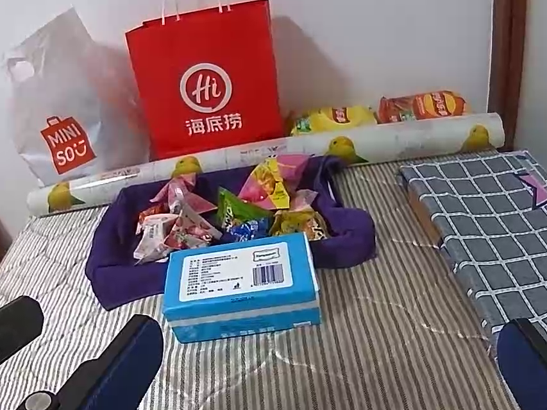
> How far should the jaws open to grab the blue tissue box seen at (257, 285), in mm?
97 mm.
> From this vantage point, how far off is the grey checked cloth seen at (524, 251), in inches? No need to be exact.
17 in.
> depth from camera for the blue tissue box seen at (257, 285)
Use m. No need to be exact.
0.37 m.
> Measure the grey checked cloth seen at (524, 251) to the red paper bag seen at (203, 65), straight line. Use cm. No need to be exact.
52 cm.
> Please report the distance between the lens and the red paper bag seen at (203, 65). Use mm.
562 mm.
